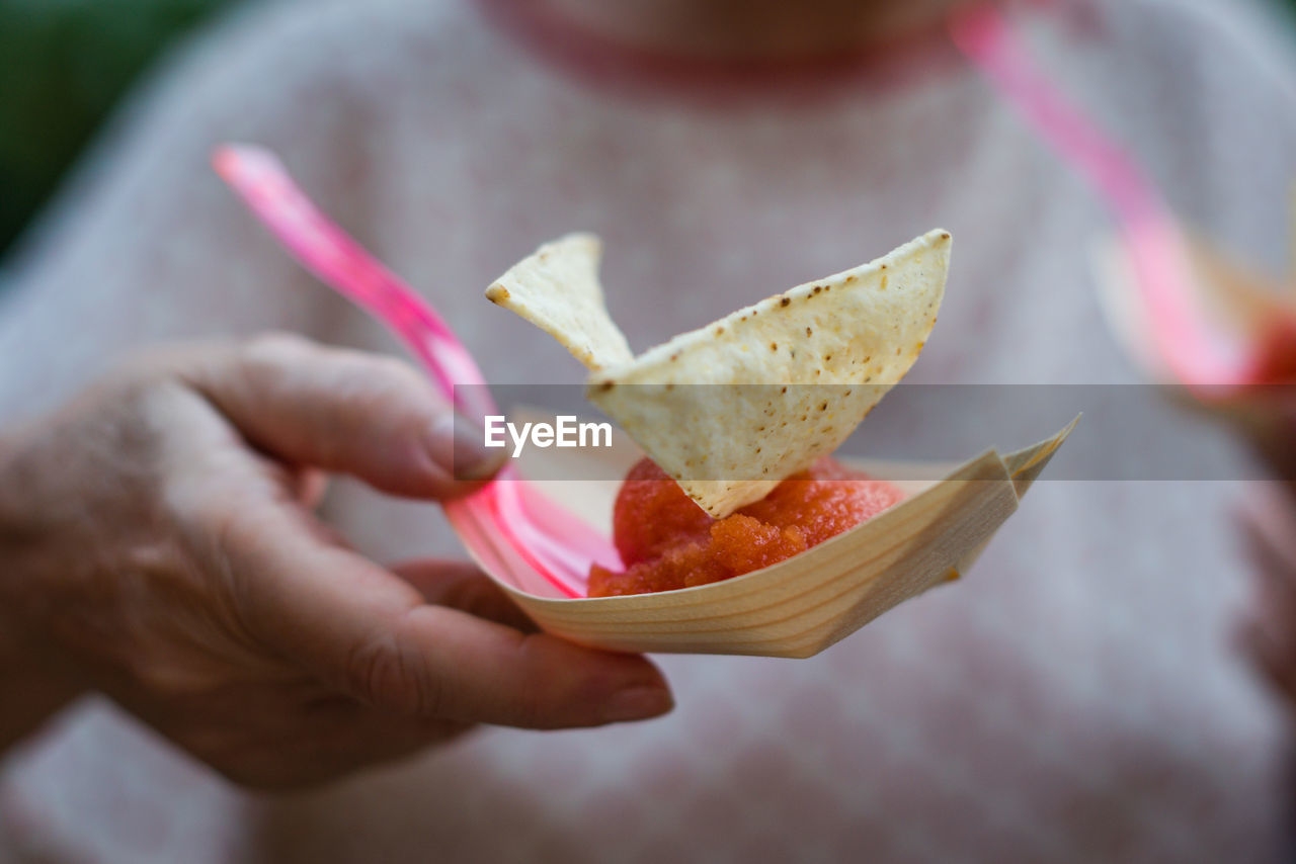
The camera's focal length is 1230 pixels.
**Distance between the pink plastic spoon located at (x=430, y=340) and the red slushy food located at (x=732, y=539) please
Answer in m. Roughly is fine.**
around 0.08 metres

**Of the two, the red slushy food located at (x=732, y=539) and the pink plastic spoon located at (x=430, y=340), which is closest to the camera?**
the red slushy food

